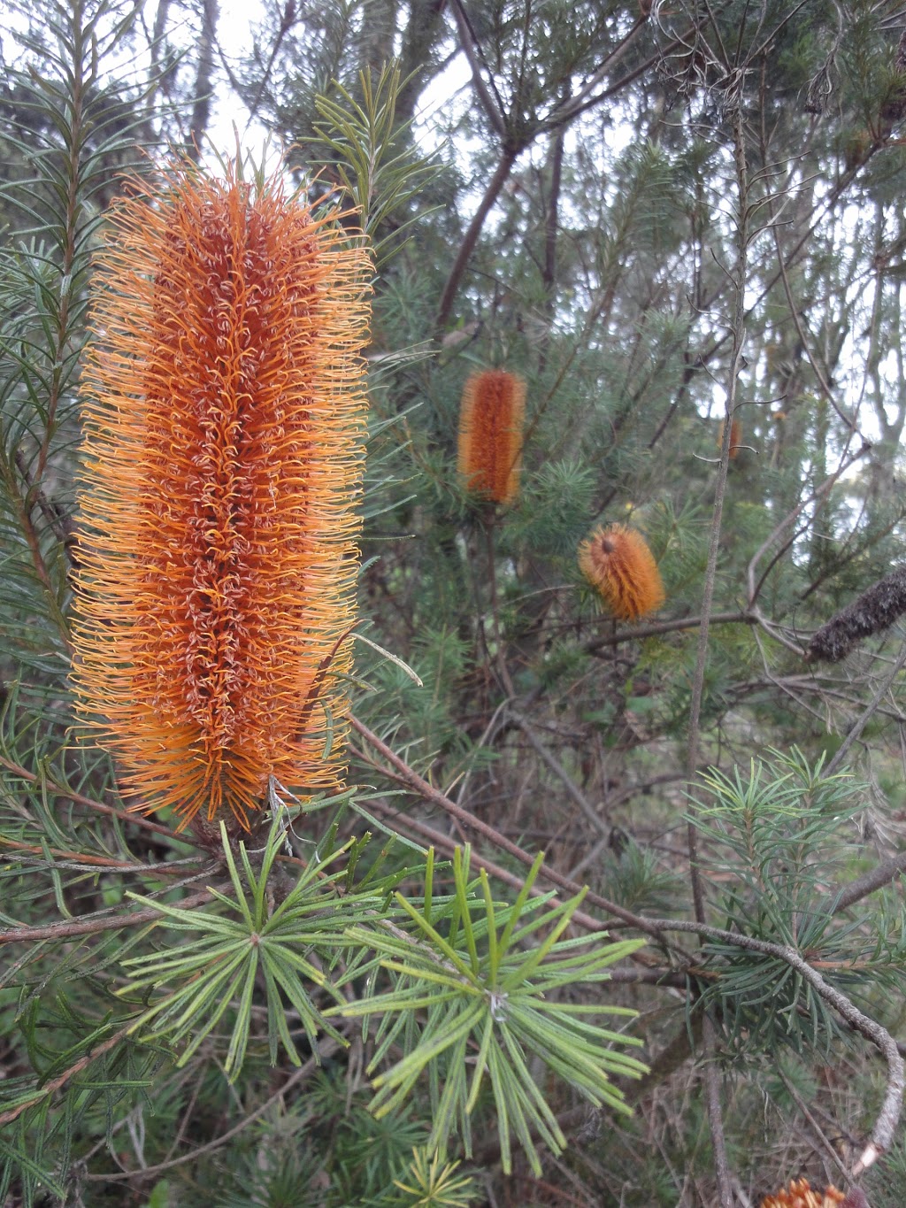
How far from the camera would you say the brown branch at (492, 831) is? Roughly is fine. ~26 centimetres
